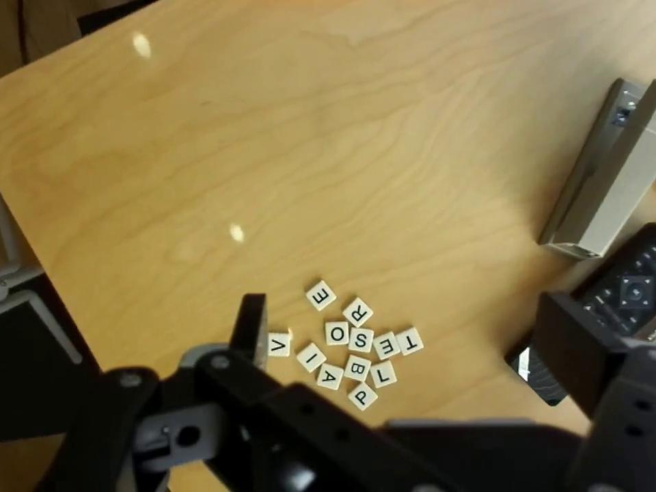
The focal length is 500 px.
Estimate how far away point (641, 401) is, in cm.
9.3
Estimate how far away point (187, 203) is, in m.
0.39
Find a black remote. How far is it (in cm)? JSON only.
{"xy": [635, 291], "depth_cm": 38.4}
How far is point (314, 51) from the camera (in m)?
0.38
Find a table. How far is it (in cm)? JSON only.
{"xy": [176, 171], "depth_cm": 39.0}
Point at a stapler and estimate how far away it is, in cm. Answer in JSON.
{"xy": [621, 171], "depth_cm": 34.6}
